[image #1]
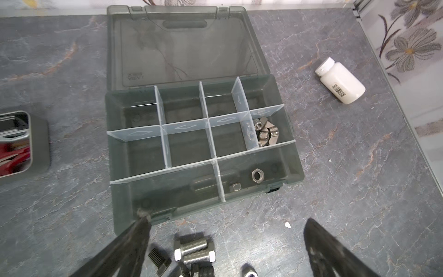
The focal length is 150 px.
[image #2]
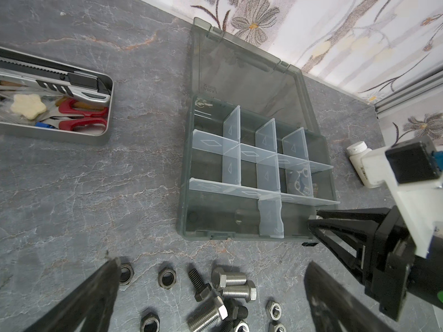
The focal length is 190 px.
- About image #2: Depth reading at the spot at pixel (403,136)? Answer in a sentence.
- Along the camera's viewing axis, the spot at pixel (403,136) is 0.672 m out.
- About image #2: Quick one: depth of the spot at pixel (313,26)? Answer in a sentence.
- The camera is separated from the spot at pixel (313,26) by 0.456 m.
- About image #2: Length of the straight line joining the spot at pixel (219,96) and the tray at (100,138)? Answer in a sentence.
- From the spot at pixel (219,96) to the tray at (100,138) it is 0.221 m.
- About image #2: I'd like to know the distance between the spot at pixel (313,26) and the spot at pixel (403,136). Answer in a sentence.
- The distance of the spot at pixel (313,26) from the spot at pixel (403,136) is about 0.502 m.
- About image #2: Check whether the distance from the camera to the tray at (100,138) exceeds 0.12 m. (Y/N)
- Y
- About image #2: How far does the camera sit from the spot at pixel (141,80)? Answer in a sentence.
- The spot at pixel (141,80) is at a depth of 0.293 m.
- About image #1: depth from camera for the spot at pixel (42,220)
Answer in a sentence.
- The estimated depth of the spot at pixel (42,220) from the camera is 0.225 m.
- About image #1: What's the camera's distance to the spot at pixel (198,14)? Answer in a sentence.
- The spot at pixel (198,14) is at a depth of 0.355 m.
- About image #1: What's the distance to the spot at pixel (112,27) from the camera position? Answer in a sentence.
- Measured from the camera, the spot at pixel (112,27) is 0.310 m away.
